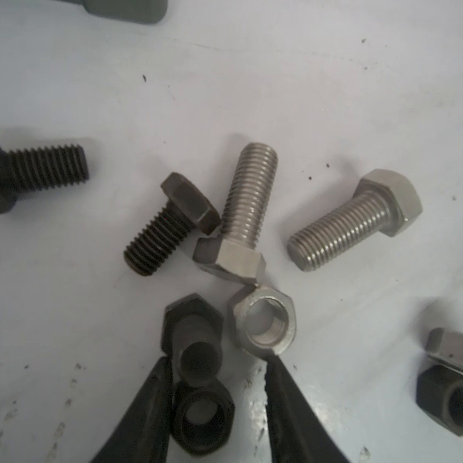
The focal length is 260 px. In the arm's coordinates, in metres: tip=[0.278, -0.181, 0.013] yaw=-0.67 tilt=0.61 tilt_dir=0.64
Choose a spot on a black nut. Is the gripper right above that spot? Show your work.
Black nut: at (201, 417)
Going straight down, the gripper lands at: (217, 375)
Gap right in the picture ≈ -0.005 m
Gap up in the picture ≈ -0.015 m
Picture right, in the arm's axes = (cos(yaw), sin(yaw)) = (cos(-0.67), sin(-0.67)) = (0.784, -0.621)
Picture up, in the arm's axes = (-sin(yaw), cos(yaw)) = (0.621, 0.784)
Move = gap right × picture right + gap up × picture up = -0.005 × (0.784, -0.621) + (-0.015) × (0.621, 0.784) = (-0.013, -0.009) m
New position = tip + move = (0.278, -0.181) + (-0.013, -0.009) = (0.265, -0.190) m
Distance to move = √((-0.013)² + (-0.009)²) = 0.016 m
Lined up (within 0.02 m)? 0.016 < 0.02, so yes
